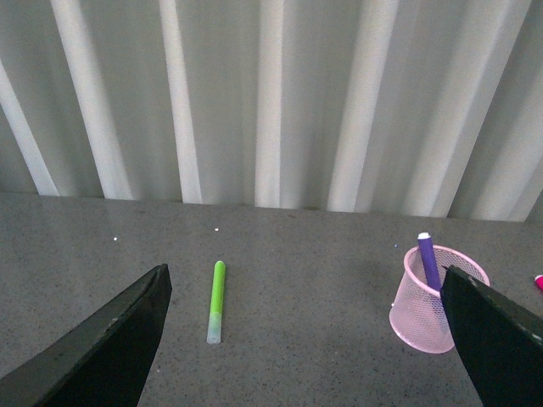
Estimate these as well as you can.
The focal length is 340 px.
Operator: In terms of distance to the camera, which is greater: the surface at (260,114) or the surface at (506,374)?
Robot: The surface at (260,114).
Operator: Quick check: how far is the surface at (506,374) from the surface at (260,114)?
Robot: 54.5 centimeters.
Operator: Nearer to camera: the surface at (334,155), or the surface at (507,387)?
Robot: The surface at (507,387).
